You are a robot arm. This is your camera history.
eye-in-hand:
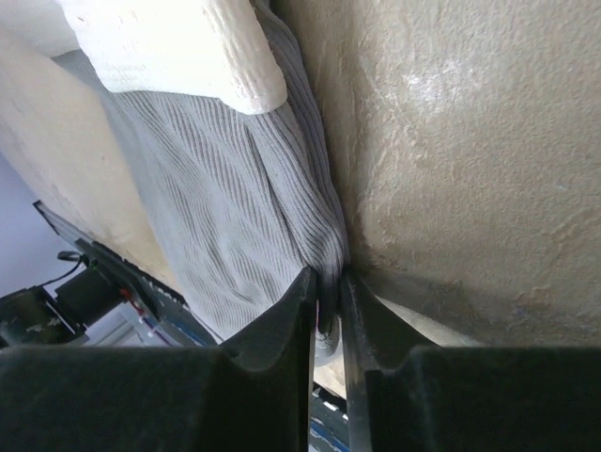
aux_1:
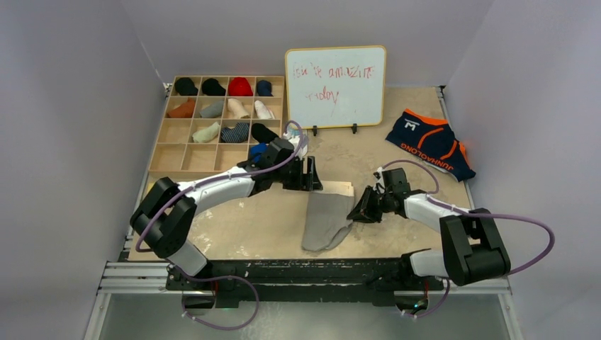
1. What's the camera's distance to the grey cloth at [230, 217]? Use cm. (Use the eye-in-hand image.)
16.6cm
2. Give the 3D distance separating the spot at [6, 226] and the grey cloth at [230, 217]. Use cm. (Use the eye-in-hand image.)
71.6cm
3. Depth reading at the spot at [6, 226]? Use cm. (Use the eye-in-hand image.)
71.5cm
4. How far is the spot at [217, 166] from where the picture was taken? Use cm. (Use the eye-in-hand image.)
14.9cm
